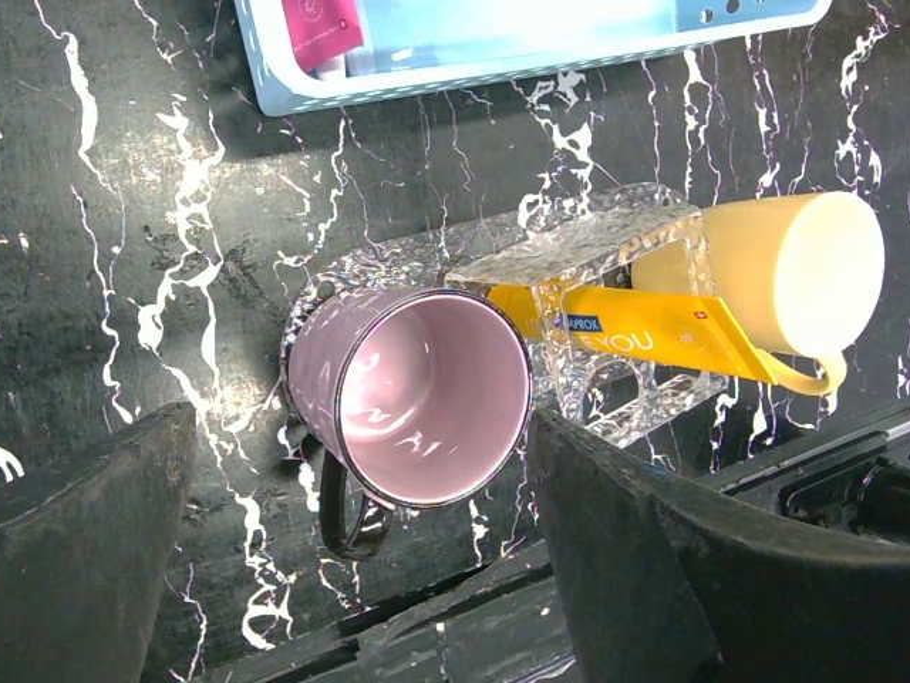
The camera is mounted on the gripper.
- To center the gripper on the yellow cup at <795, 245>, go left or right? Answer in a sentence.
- Horizontally, the yellow cup at <795, 245> is offset from the gripper to the right.
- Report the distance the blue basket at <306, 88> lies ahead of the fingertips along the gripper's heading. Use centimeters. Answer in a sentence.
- The along-axis distance from the fingertips to the blue basket at <306, 88> works out to 12.7 cm.
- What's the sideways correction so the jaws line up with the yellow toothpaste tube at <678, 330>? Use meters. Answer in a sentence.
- Measured left/right from the fingertips, the yellow toothpaste tube at <678, 330> sits 0.121 m right.
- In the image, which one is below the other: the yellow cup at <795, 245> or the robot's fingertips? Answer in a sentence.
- In the image, the robot's fingertips are below the yellow cup at <795, 245>.
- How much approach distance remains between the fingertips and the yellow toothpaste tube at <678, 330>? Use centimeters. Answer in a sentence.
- The forward offset of the yellow toothpaste tube at <678, 330> from the gripper's fingertips along the tool axis is 7.2 cm.
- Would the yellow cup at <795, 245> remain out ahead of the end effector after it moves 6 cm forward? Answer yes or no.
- Yes.
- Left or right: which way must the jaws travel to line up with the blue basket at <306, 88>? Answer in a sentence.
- To line up with the blue basket at <306, 88>, the gripper must shift left.
